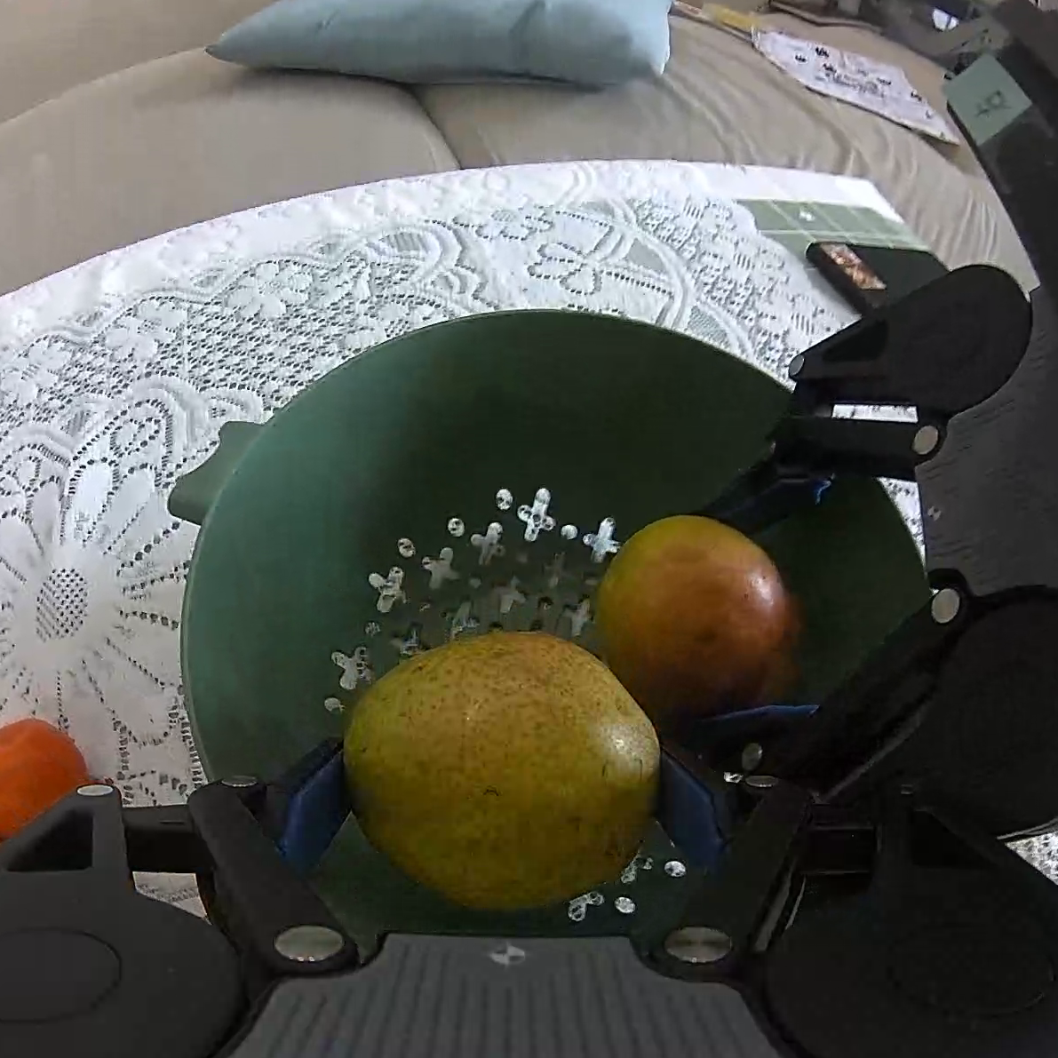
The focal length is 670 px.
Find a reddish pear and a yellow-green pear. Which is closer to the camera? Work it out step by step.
Reddish pear: pixel (695, 609), depth: about 17.1 cm
Yellow-green pear: pixel (504, 769), depth: about 11.3 cm
Comparison: 11.3 < 17.1
Closer to the camera: yellow-green pear
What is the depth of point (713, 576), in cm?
17.2
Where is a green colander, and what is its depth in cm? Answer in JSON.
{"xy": [342, 463], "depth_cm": 19.0}
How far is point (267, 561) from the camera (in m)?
0.172
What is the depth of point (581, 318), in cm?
19.7
